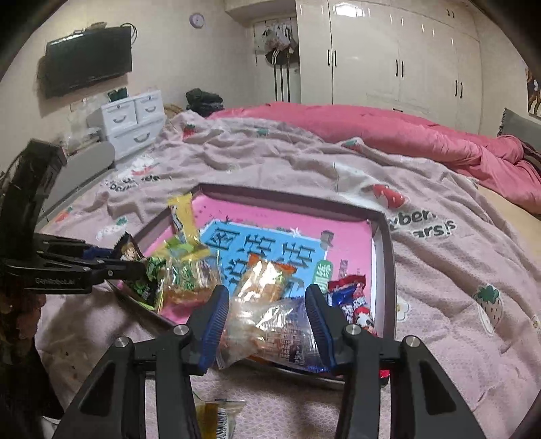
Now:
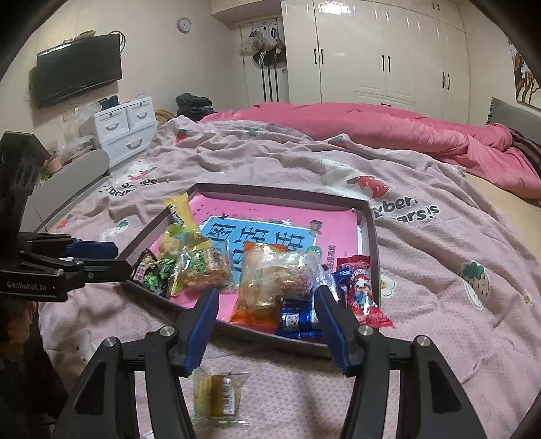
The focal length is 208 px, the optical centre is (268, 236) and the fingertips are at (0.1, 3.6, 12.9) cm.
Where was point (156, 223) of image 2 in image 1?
[155, 223]
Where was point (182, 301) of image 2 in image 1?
[171, 318]
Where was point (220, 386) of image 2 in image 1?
[214, 416]
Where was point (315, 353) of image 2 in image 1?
[320, 383]
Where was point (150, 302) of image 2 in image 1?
[142, 313]
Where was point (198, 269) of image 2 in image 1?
[186, 286]
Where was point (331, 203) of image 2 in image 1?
[344, 212]
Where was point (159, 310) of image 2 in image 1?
[150, 323]
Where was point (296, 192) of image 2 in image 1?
[306, 199]
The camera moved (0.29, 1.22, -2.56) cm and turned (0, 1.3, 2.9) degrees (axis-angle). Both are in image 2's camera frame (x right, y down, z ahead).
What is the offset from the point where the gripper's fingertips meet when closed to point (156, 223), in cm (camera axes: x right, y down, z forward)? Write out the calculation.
In image 1: (155, 223)
Lens distortion: too large to triangulate
Depth by eye ≈ 28.6 cm
Right of the camera ≈ -17.2 cm
Down from the camera ≈ -1.9 cm
From the fingertips = (right, down, depth) - fingertips = (-17.2, -1.9, 28.6) - (0.1, 3.6, 12.9) = (-17.3, -5.5, 15.7) cm
Between the fingers? no
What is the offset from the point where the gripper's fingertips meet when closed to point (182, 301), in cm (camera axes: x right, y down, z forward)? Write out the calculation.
In image 1: (171, 318)
Lens distortion: too large to triangulate
Depth by eye ≈ 20.5 cm
Right of the camera ≈ -9.3 cm
Down from the camera ≈ 7.1 cm
From the fingertips = (right, down, depth) - fingertips = (-9.3, 7.1, 20.5) - (0.1, 3.6, 12.9) = (-9.4, 3.5, 7.6) cm
Between the fingers? no
